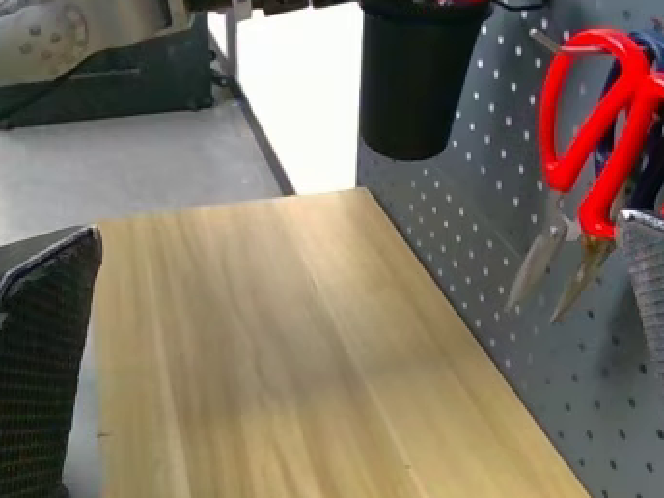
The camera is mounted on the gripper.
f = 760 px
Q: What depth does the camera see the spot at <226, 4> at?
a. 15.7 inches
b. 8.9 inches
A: a
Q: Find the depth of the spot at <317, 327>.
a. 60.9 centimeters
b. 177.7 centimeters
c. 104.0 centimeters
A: a
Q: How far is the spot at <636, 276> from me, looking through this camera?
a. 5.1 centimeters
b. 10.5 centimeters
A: b
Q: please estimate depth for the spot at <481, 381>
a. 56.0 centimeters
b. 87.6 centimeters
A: a
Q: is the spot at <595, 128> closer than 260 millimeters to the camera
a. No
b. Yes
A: a
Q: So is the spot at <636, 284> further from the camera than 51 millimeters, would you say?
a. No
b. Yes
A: b
